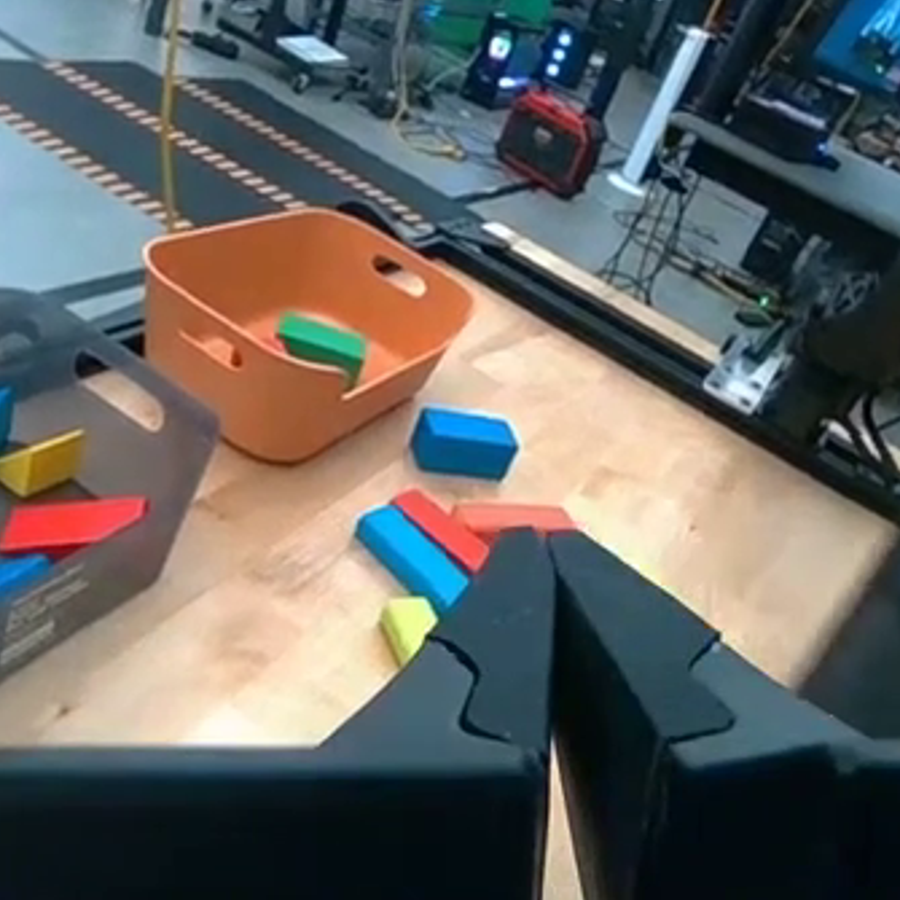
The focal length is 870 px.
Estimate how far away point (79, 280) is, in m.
2.104
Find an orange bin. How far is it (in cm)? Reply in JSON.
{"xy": [304, 261], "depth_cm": 61.7}
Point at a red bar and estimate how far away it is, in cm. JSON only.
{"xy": [441, 522], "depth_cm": 48.8}
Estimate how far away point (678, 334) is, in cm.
87.0
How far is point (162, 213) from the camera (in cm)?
253.8
